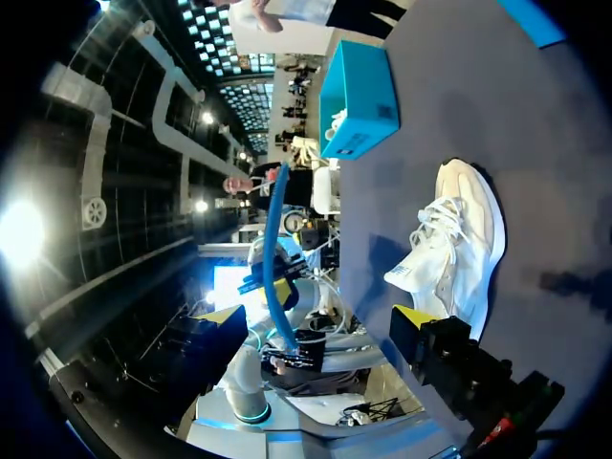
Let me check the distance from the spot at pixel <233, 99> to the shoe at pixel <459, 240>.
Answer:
8660 mm.
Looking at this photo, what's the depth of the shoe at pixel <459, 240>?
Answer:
196 mm.
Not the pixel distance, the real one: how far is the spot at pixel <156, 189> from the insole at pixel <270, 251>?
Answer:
5609 mm.
